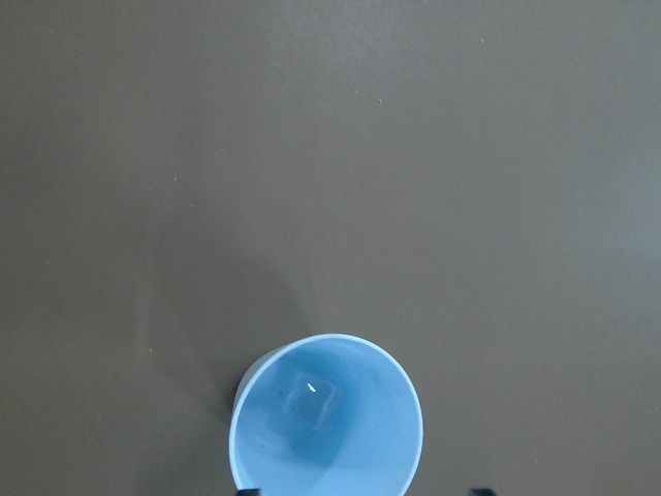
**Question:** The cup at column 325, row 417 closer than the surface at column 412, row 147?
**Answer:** Yes

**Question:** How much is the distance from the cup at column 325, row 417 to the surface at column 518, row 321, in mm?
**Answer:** 145 mm

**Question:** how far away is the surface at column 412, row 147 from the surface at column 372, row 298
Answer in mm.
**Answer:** 96 mm

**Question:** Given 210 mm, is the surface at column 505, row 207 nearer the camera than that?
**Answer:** No

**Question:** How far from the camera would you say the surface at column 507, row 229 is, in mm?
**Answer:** 315 mm

